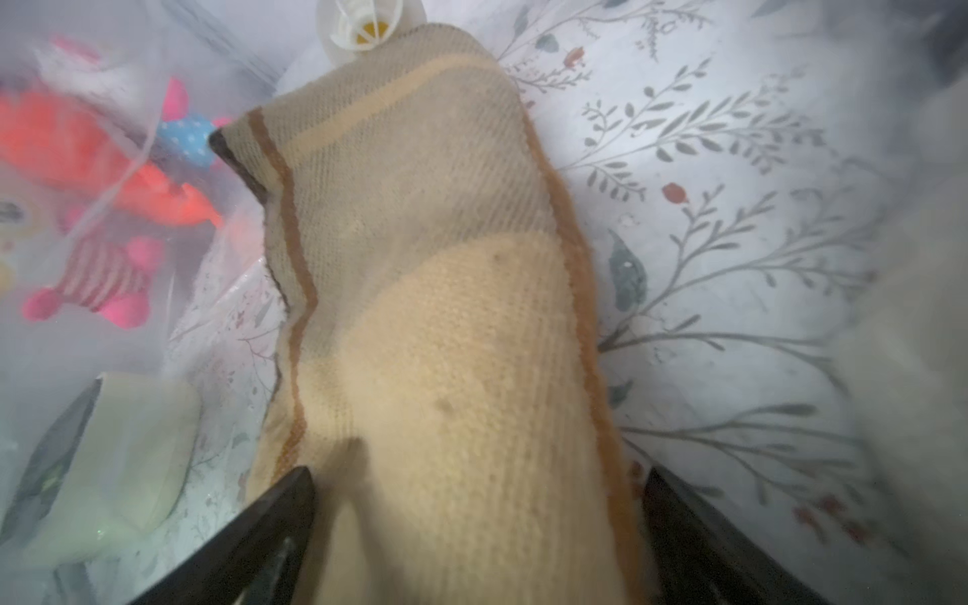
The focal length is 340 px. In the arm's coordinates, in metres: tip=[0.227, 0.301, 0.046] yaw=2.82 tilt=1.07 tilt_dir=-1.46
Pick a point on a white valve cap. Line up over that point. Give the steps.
White valve cap: pixel (366, 21)
Spot straight below the gripper: (543, 488)
Offset right in the picture ~ -0.054 m
Offset up in the picture ~ 0.221 m
Picture right, in the arm's axes = (cos(yaw), sin(yaw)) = (cos(2.82), sin(2.82)) = (-0.949, 0.316)
Picture up, in the arm's axes = (-sin(yaw), cos(yaw)) = (-0.316, -0.949)
Move = offset right * picture right + offset up * picture up = -0.054 * (-0.949, 0.316) + 0.221 * (-0.316, -0.949) = (-0.019, -0.227) m
New position = tip + move = (0.227, 0.301) + (-0.019, -0.227) = (0.208, 0.074) m
Length of the move = sqrt((-0.019)**2 + (-0.227)**2) = 0.228 m
Lined up before moving (within 0.02 m)? 0.228 >= 0.02, so no
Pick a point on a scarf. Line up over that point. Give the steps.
Scarf: pixel (444, 315)
Spot straight below the gripper: (543, 488)
Offset right in the picture ~ 0.011 m (measured in the arm's xy plane; from this camera angle, the point appears left of the landing spot)
Offset up in the picture ~ 0.036 m
Picture right, in the arm's axes = (cos(yaw), sin(yaw)) = (cos(2.82), sin(2.82)) = (-0.949, 0.316)
Picture up, in the arm's axes = (-sin(yaw), cos(yaw)) = (-0.316, -0.949)
Move = offset right * picture right + offset up * picture up = 0.011 * (-0.949, 0.316) + 0.036 * (-0.316, -0.949) = (-0.022, -0.031) m
New position = tip + move = (0.227, 0.301) + (-0.022, -0.031) = (0.205, 0.270) m
Length of the move = sqrt((-0.022)**2 + (-0.031)**2) = 0.038 m
Lined up before moving (within 0.02 m)? 0.038 >= 0.02, so no
